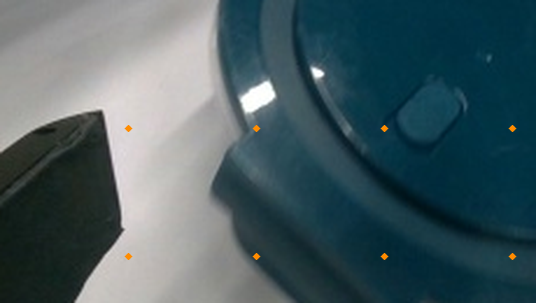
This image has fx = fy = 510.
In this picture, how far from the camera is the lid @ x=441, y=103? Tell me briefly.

Somewhere near 12.6cm.

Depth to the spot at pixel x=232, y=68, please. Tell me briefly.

12.0cm.

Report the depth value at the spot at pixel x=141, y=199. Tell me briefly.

Around 16.9cm.

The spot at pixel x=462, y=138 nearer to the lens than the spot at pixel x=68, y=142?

no

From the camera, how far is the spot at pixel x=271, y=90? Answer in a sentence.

The spot at pixel x=271, y=90 sits about 11.9cm away.

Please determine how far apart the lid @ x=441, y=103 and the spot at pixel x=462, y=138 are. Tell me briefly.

Somewhere around 1.0cm.

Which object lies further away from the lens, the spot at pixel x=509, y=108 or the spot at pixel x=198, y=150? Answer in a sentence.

The farther one is the spot at pixel x=198, y=150.

